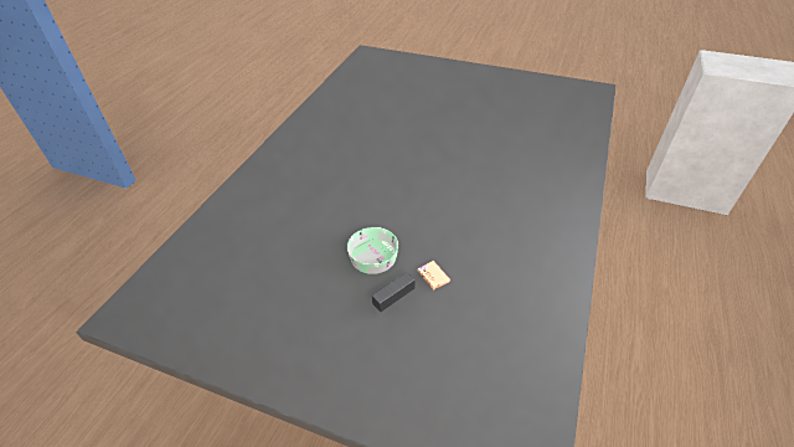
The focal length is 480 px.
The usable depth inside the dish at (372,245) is 0.03 meters.
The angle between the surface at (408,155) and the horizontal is 0 degrees.
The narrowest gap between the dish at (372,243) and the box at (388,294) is 0.04 meters.
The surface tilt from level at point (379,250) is 0 degrees.
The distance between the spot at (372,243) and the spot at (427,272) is 0.13 meters.
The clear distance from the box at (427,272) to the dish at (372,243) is 0.05 meters.
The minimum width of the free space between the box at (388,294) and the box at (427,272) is 0.03 meters.
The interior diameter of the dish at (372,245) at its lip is 0.10 meters.
